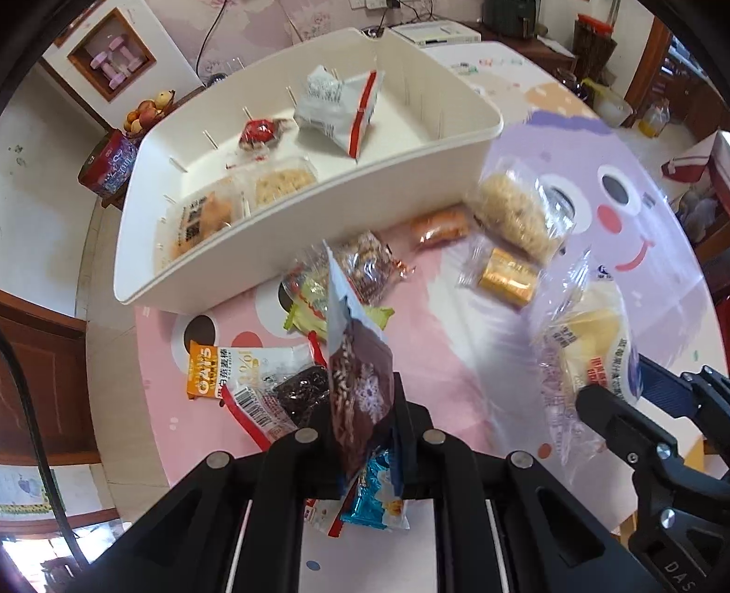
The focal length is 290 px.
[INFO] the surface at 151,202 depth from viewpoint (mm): 237
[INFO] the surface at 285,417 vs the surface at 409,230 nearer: surface at 285,417
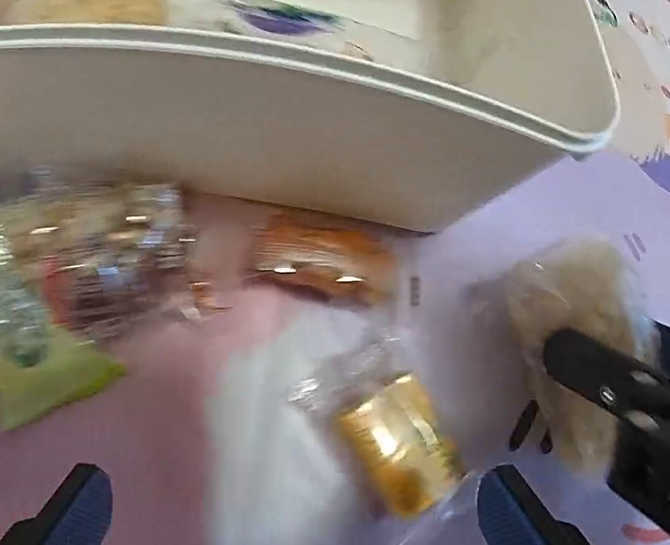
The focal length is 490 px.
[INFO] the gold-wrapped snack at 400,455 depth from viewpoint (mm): 142
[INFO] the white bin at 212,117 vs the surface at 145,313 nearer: white bin at 212,117
